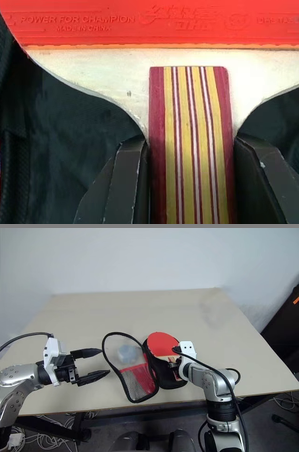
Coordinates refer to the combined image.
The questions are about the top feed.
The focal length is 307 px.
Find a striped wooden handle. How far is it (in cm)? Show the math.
Pixel: (192, 118)
Edges: (152, 181), (232, 181)
Span in the image = 232 - 152 = 80 px
True span: about 2.2 cm
Distance from the camera = focal length * true span / span in the image = 307 * 2.2 / 80 = 8.4 cm
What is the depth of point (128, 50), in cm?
10.4
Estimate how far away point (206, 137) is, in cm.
8.8
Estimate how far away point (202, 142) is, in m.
0.087
